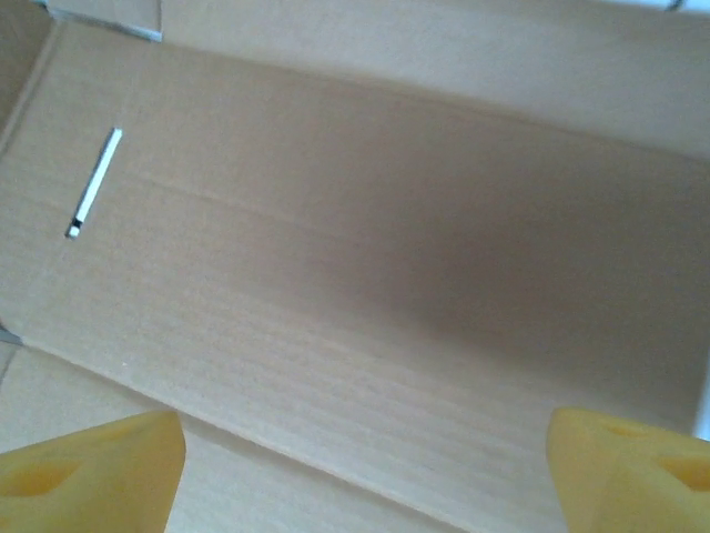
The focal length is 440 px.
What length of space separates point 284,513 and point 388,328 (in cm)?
8.2

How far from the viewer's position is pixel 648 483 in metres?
0.062

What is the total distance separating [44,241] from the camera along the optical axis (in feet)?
0.690

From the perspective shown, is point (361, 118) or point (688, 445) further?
point (361, 118)

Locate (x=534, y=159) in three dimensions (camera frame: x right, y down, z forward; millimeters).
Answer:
(74, -46, 179)

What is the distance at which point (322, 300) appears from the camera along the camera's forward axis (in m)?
0.183

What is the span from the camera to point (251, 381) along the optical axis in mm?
181

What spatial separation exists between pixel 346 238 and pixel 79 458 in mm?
131

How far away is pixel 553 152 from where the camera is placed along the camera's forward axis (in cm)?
17.9

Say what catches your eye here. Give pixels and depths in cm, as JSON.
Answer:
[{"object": "paper box", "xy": [388, 255], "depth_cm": 18.2}]

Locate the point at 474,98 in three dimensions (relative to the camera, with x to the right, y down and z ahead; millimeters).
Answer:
(52, -75, 189)

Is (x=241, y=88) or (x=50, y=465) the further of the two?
(x=241, y=88)

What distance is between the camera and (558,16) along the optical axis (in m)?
0.189

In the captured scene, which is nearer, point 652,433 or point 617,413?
point 652,433

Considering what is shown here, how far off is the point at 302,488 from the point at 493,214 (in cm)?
13.2

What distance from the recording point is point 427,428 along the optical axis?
0.547ft

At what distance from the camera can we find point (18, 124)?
0.227 metres

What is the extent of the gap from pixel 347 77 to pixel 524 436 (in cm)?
16.9
